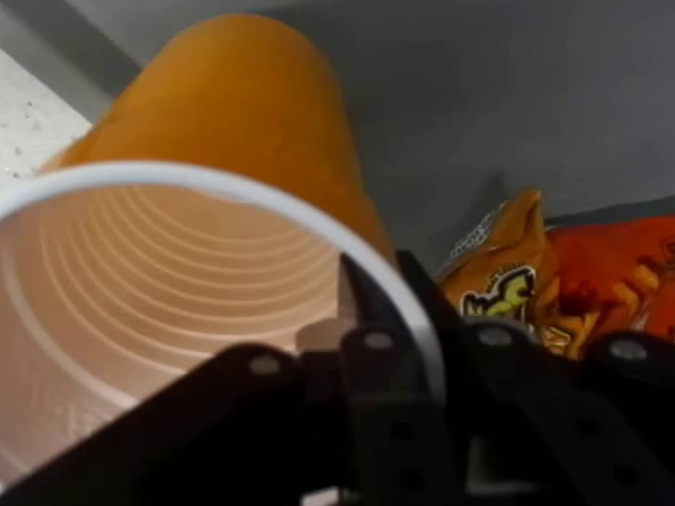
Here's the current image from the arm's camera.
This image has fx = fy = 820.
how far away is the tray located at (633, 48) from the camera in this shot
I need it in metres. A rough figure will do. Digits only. 0.28
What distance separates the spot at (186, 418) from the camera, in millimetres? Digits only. 107
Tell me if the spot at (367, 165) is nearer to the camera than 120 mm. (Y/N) N.
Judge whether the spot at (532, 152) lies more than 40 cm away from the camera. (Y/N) N.
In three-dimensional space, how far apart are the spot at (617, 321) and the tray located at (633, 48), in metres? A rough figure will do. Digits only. 0.09
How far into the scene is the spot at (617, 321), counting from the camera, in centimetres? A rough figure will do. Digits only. 27
